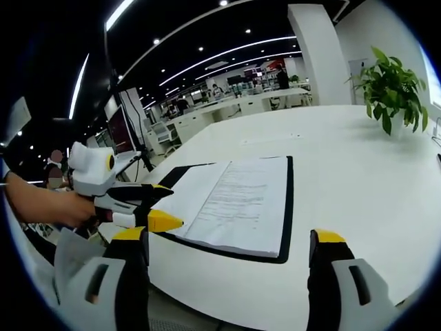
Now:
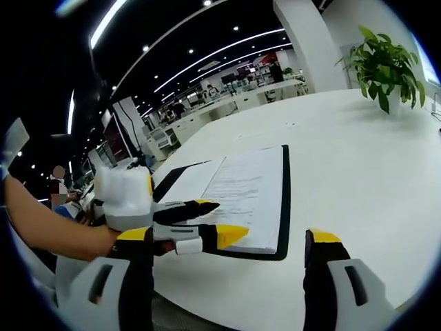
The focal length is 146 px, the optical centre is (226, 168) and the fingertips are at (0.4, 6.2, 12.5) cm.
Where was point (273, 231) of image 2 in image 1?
[276, 237]
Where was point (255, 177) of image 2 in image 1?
[260, 185]
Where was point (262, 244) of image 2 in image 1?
[266, 248]
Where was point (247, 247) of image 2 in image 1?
[252, 250]
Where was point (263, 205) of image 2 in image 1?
[268, 213]
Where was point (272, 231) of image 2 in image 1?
[275, 237]
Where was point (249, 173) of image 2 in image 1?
[254, 180]
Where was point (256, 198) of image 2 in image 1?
[261, 205]
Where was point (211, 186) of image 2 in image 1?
[217, 189]
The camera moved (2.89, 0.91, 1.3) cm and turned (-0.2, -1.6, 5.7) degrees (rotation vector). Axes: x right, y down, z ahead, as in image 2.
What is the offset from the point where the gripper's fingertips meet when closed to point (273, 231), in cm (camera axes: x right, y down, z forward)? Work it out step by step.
Same point in image 1: (276, 237)
Lens distortion: too large to triangulate
Depth by eye ~ 19.1 cm
Right of the camera ~ 6.9 cm
Down from the camera ~ 9.1 cm
From the fingertips = (right, down, depth) - fingertips = (6.9, 9.1, 19.1) - (0.4, 6.2, 12.5) = (6.5, 2.9, 6.6) cm
Between the fingers? no
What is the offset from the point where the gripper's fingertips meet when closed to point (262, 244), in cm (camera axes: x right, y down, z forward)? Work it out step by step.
Same point in image 1: (266, 248)
Lens distortion: too large to triangulate
Depth by eye ~ 18.1 cm
Right of the camera ~ 5.1 cm
Down from the camera ~ 10.6 cm
From the fingertips = (right, down, depth) - fingertips = (5.1, 10.6, 18.1) - (0.4, 6.2, 12.5) = (4.7, 4.4, 5.6) cm
Between the fingers? no
